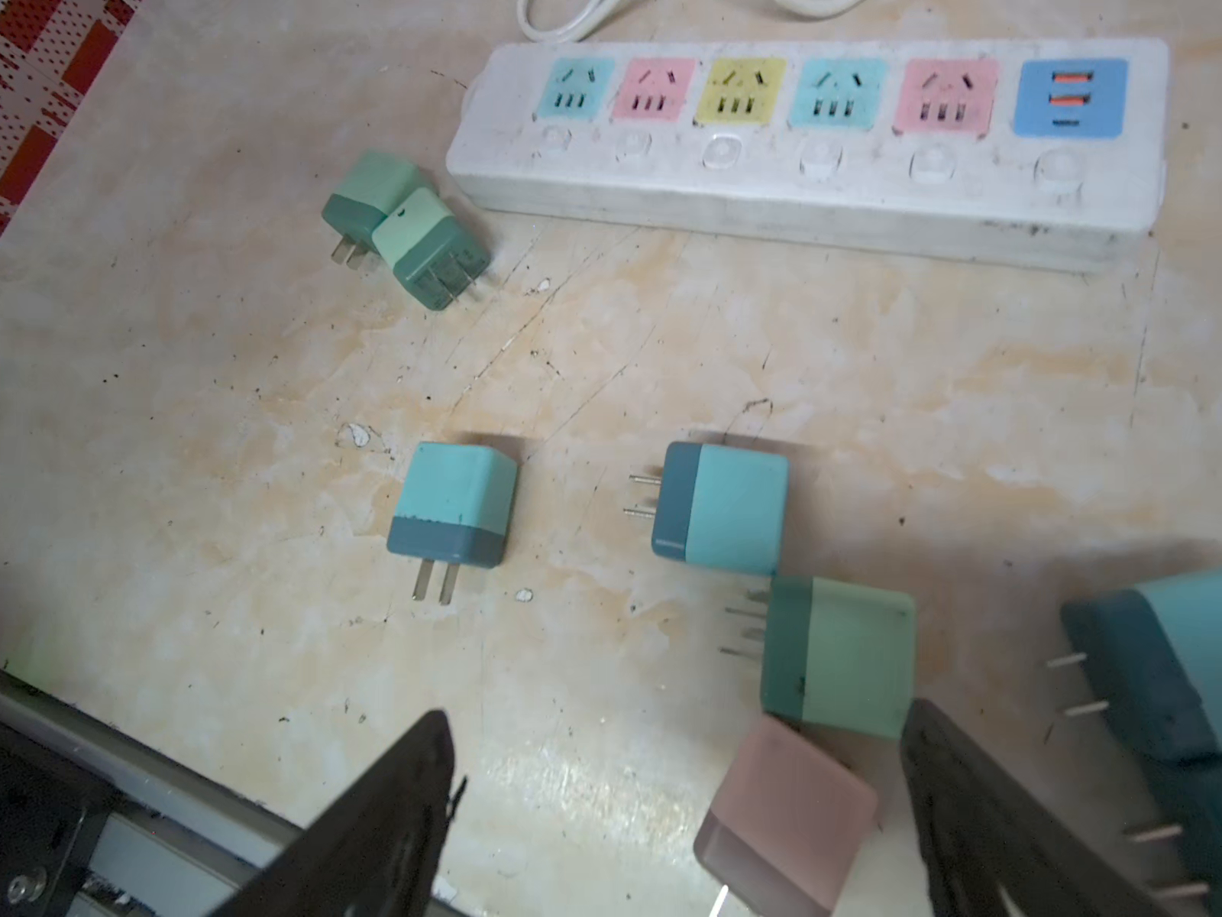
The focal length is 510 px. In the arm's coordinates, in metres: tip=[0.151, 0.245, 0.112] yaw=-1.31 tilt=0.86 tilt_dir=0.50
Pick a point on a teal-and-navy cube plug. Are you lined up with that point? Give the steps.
Teal-and-navy cube plug: pixel (724, 509)
Spot straight below the gripper: (741, 695)
Offset right in the image ~ 0.000 m
Offset up in the image ~ 0.058 m
Image right, in the arm's axes = (cos(yaw), sin(yaw)) = (cos(-1.31), sin(-1.31)) = (0.258, -0.966)
Image up, in the arm's axes = (-sin(yaw), cos(yaw)) = (0.966, 0.258)
Move = offset right * image right + offset up * image up = 0.000 * (0.258, -0.966) + 0.058 * (0.966, 0.258) = (0.056, 0.015) m
Target = tip + move = (0.151, 0.245) + (0.056, 0.015) = (0.207, 0.260) m
Distance to move = sqrt(0.056**2 + 0.015**2) = 0.058 m
Lined up (within 0.02 m)? 0.058 >= 0.02, so no
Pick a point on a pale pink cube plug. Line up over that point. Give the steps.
Pale pink cube plug: pixel (788, 808)
Spot straight below the gripper: (741, 695)
Offset right in the image ~ 0.015 m
Offset up in the image ~ -0.028 m
Image right, in the arm's axes = (cos(yaw), sin(yaw)) = (cos(-1.31), sin(-1.31)) = (0.258, -0.966)
Image up, in the arm's axes = (-sin(yaw), cos(yaw)) = (0.966, 0.258)
Move = offset right * image right + offset up * image up = 0.015 * (0.258, -0.966) + (-0.028) * (0.966, 0.258) = (-0.023, -0.022) m
Target = tip + move = (0.151, 0.245) + (-0.023, -0.022) = (0.128, 0.223) m
Distance to move = sqrt((-0.023)**2 + (-0.022)**2) = 0.032 m
Lined up before the move (within 0.02 m)? 0.032 >= 0.02, so no
